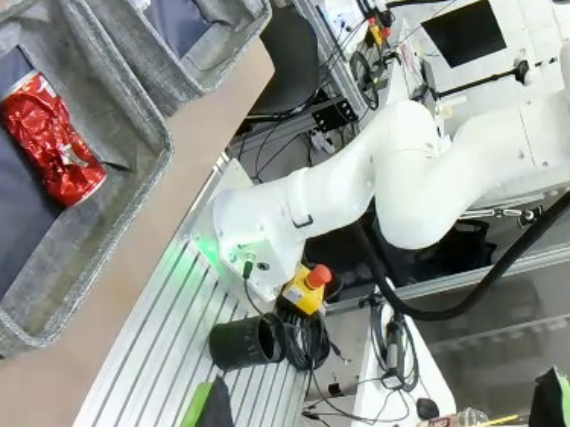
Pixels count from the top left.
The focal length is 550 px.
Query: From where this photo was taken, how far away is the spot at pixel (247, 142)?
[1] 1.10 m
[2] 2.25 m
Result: 2
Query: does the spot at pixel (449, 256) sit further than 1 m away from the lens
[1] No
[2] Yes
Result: 2
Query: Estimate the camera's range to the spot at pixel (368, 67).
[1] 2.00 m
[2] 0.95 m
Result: 1
